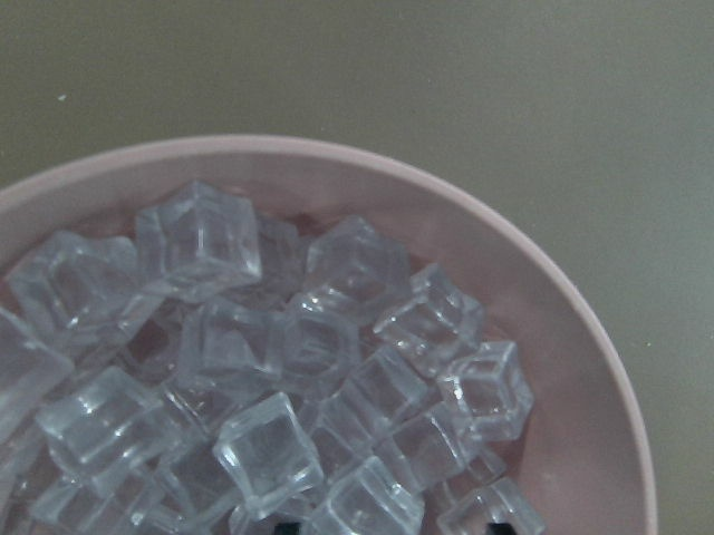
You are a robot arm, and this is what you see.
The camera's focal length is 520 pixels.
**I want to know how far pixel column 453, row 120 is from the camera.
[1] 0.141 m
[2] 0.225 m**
2

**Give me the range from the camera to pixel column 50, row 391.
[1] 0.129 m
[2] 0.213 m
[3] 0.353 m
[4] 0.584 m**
1

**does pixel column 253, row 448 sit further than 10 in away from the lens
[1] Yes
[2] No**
2

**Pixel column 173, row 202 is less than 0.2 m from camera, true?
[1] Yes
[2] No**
1

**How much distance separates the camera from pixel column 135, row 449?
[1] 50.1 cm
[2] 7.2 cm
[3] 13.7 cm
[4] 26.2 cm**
3

